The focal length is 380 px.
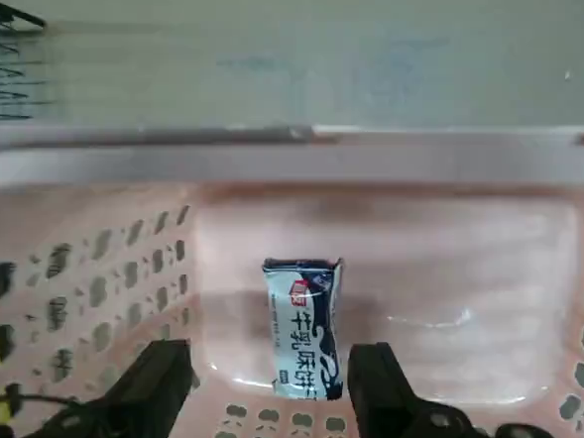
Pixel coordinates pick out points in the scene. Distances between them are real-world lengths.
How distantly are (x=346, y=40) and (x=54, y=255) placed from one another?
18.7cm

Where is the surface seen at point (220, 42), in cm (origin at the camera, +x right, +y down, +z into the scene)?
(-4.3, -10.7, 23.4)

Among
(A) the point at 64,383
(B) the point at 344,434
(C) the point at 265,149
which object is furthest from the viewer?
(B) the point at 344,434

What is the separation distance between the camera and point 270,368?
0.870ft

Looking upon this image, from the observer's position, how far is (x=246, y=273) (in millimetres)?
255

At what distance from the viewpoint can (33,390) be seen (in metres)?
0.137

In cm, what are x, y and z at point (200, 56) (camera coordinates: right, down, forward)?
(-5.6, -9.9, 23.8)

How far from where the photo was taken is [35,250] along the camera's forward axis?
12.7 centimetres

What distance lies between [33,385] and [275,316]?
0.427ft

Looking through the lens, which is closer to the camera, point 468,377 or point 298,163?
point 298,163

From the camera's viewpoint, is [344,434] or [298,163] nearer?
[298,163]

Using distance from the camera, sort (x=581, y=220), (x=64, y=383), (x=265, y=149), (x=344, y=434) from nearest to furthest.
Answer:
(x=265, y=149) → (x=64, y=383) → (x=581, y=220) → (x=344, y=434)

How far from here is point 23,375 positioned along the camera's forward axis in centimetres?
13.3

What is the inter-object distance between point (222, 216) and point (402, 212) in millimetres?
113

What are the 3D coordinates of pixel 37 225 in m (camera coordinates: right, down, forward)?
(-0.079, 0.002, 0.119)

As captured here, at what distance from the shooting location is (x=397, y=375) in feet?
0.361

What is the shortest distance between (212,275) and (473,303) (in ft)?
0.557

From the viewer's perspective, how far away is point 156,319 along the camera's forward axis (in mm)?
214

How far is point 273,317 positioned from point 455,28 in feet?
0.654

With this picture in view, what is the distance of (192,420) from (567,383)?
9.05 inches

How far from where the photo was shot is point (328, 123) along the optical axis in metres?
0.234

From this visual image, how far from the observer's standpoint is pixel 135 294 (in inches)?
7.63
